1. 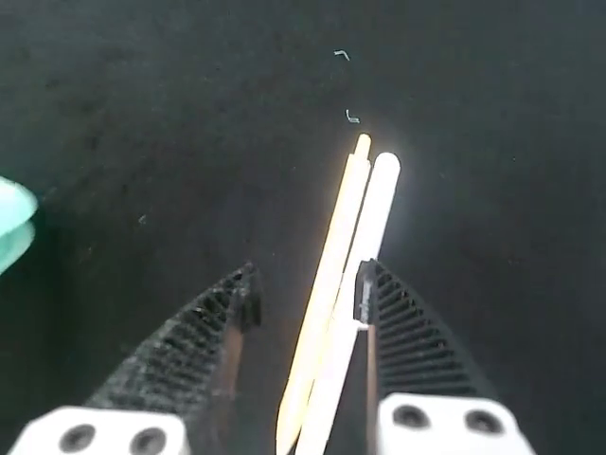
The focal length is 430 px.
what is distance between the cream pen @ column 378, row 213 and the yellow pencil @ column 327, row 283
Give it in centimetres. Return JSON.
{"value_cm": 4.1}

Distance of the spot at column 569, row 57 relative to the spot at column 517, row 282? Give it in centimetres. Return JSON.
{"value_cm": 12.2}

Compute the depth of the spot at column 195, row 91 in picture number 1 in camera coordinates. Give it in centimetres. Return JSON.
{"value_cm": 20.9}

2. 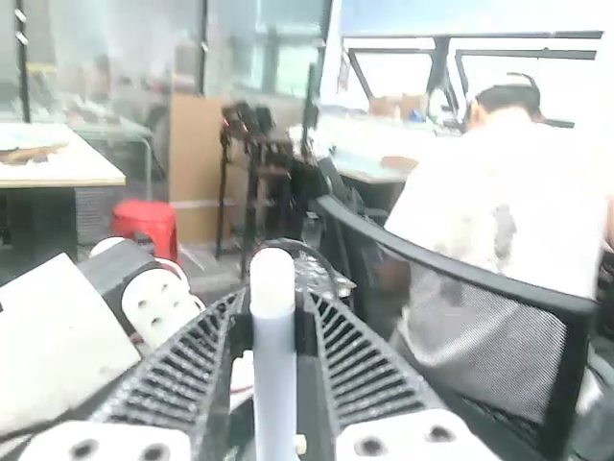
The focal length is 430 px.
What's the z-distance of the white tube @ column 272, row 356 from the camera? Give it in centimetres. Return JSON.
{"value_cm": 12.4}

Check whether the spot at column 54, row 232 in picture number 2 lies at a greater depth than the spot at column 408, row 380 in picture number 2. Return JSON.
{"value": true}

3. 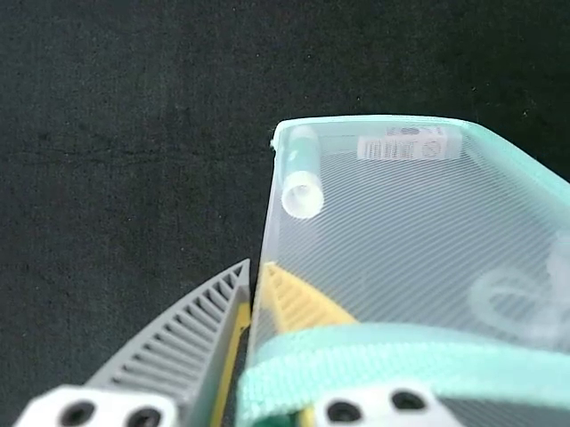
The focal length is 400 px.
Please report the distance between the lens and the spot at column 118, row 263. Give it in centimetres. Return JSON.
{"value_cm": 24.8}

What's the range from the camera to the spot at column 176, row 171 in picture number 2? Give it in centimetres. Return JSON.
{"value_cm": 215.9}

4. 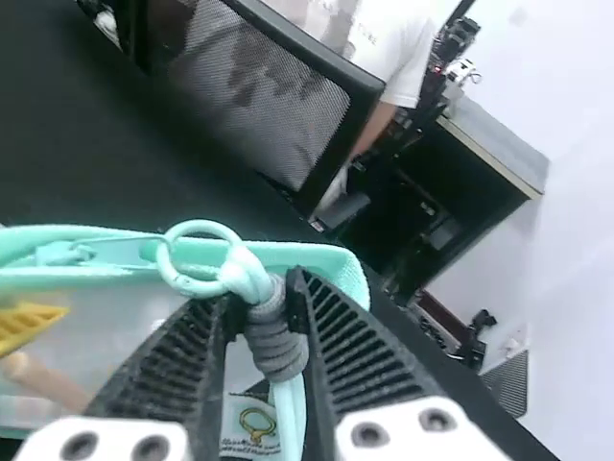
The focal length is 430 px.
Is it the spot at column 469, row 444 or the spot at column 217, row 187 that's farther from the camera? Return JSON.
{"value": "spot at column 217, row 187"}

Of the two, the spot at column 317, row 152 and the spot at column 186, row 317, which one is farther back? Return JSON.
{"value": "spot at column 317, row 152"}

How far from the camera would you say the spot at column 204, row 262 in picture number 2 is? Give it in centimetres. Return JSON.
{"value_cm": 214.4}

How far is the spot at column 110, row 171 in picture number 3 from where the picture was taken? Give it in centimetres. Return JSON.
{"value_cm": 24.6}

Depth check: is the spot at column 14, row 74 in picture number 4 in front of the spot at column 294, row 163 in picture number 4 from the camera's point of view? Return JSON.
{"value": true}

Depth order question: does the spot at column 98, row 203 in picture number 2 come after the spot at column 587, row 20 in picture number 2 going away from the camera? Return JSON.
{"value": true}

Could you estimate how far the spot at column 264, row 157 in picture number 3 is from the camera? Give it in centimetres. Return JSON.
{"value_cm": 24.0}

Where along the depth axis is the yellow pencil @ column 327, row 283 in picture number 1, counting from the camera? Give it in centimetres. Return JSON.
{"value_cm": 19.9}

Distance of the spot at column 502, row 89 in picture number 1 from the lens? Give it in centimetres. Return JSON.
{"value_cm": 22.0}

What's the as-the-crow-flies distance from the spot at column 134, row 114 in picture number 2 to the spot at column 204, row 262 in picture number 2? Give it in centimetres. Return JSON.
{"value_cm": 82.9}

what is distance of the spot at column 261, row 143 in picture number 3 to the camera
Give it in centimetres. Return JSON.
{"value_cm": 24.0}

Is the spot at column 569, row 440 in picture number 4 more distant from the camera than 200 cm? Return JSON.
{"value": false}

